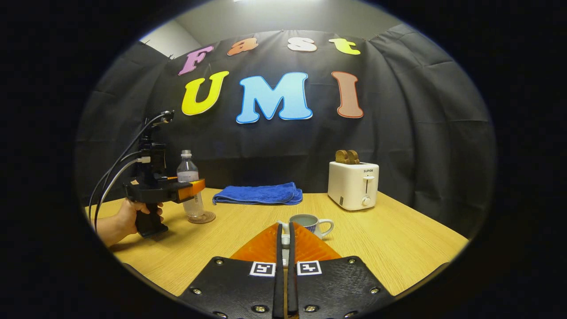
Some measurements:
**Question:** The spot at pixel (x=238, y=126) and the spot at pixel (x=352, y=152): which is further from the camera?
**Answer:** spot at pixel (x=238, y=126)

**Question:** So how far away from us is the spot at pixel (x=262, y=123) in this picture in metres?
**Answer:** 0.611

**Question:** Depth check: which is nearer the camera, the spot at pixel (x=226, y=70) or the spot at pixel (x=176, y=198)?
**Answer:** spot at pixel (x=176, y=198)

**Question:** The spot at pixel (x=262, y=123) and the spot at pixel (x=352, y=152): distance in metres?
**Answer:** 0.405

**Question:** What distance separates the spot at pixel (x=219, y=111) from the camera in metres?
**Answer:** 0.613

